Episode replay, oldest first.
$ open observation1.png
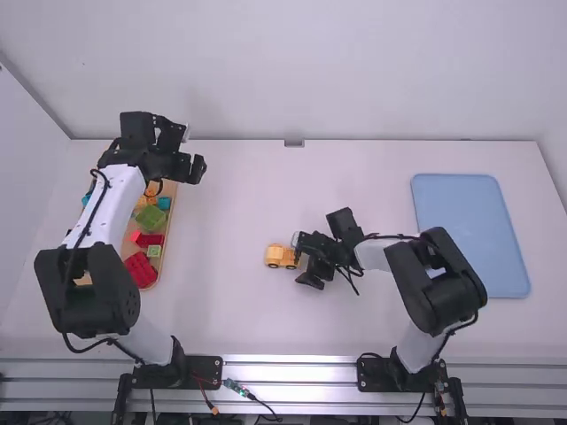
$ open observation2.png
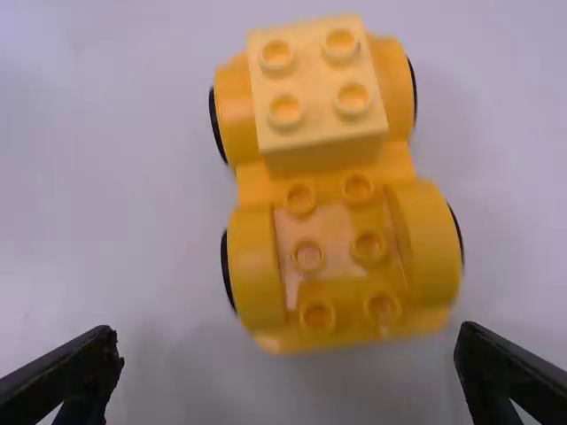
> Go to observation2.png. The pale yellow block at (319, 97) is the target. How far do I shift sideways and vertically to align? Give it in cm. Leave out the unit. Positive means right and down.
[0.8, -6.2]
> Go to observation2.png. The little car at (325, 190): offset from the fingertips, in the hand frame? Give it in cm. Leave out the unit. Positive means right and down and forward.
[1.1, -3.7, 2.0]
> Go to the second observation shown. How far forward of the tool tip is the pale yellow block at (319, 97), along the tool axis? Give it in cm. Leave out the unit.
2.1
